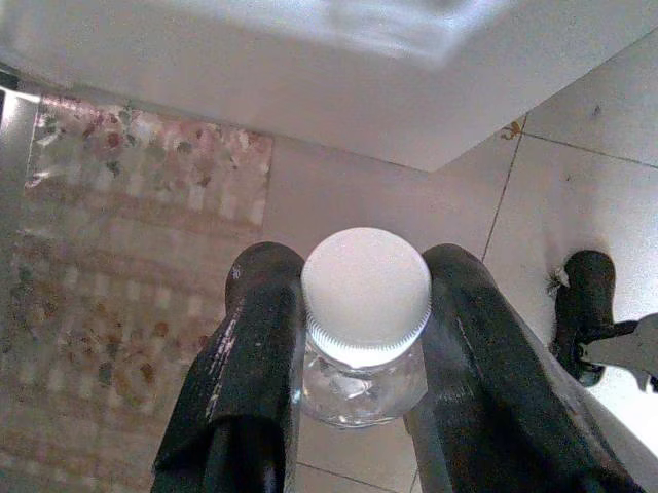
- Work out how far the spot at pixel (517,333) is from the camera's viewpoint. Report lengths in inches.
- 2.6 inches, roughly.
- Would you say the patterned floor mat located at (114,309) sits under 20 inches away from the camera?
- no
- Am I right that the white ribbed screw cap located at (365,309) is closer to the camera than the spot at pixel (617,240), or not?
- yes
